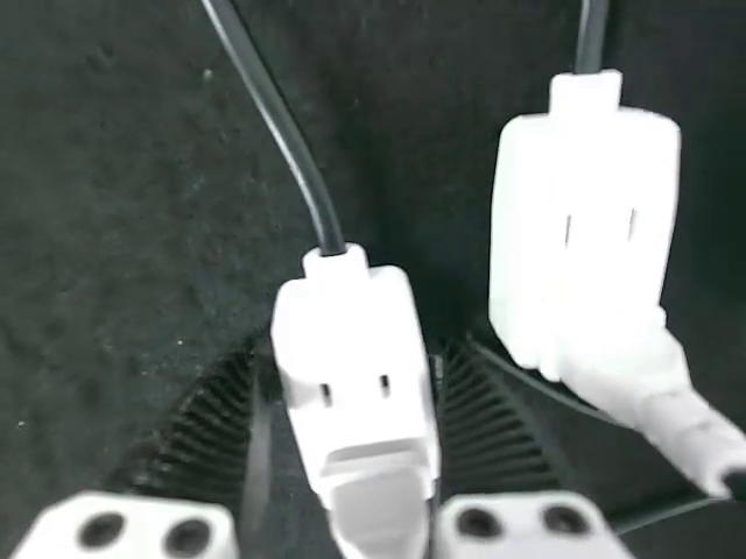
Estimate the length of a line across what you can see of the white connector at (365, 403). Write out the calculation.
True span ≈ 2.9 cm
Edges: (291, 421), (430, 389)
Span in pixels = √((430 − 291)² + (421 − 389)²) = 143 px
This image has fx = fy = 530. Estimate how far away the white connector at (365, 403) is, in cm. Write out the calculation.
Depth = focal length × true span ÷ span in pixels = 530 × 2.9 ÷ 143 = 10.7 cm
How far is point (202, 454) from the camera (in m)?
0.089
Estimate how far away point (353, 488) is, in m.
0.109
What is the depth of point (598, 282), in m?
0.102
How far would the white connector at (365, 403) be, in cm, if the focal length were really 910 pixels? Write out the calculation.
Depth = focal length × true span ÷ span in pixels = 910 × 2.9 ÷ 143 = 18.5 cm
